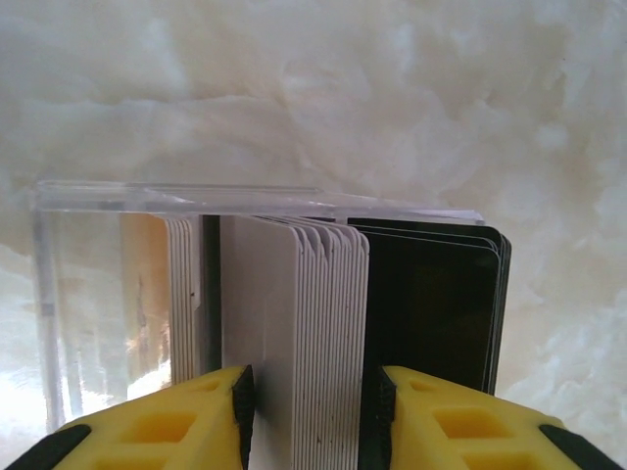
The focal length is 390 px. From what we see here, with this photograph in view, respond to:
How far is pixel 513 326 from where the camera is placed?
18.1 cm

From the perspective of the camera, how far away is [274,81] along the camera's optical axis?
135 mm

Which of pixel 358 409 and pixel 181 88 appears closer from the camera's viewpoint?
pixel 358 409

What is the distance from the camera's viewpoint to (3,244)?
121mm

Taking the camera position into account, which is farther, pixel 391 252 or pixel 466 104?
pixel 466 104

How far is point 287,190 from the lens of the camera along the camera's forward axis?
0.14 m

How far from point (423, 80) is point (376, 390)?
0.12m

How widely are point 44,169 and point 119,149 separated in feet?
0.08

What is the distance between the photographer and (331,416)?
82mm

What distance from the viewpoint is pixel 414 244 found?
0.286 feet

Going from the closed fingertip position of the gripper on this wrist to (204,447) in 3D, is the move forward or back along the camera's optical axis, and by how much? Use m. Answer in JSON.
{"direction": "back", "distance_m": 0.034}

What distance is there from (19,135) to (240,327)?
0.306 feet

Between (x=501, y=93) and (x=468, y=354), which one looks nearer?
(x=468, y=354)

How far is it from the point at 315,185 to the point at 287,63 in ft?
0.14

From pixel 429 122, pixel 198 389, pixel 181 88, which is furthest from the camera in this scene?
pixel 429 122

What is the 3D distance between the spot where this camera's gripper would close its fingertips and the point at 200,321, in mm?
33

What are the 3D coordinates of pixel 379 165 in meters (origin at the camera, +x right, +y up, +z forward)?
(0.026, 0.029, 0.150)

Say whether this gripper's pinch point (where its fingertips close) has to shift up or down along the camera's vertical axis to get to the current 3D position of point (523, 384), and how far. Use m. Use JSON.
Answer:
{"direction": "down", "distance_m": 0.036}

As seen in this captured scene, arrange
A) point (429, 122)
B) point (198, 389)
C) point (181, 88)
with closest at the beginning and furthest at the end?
point (198, 389) → point (181, 88) → point (429, 122)

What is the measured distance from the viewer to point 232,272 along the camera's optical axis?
97 millimetres

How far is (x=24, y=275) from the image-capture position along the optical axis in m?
0.12

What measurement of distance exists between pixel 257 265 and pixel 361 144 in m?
0.08

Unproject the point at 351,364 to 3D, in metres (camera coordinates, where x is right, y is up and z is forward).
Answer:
(0.008, -0.027, 0.082)

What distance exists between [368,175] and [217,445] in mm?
110

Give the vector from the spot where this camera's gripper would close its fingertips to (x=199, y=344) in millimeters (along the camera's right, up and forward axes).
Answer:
(-30, 9, 5)

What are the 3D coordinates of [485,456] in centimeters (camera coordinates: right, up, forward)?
(2.6, -3.3, 5.7)

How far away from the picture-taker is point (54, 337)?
0.425ft
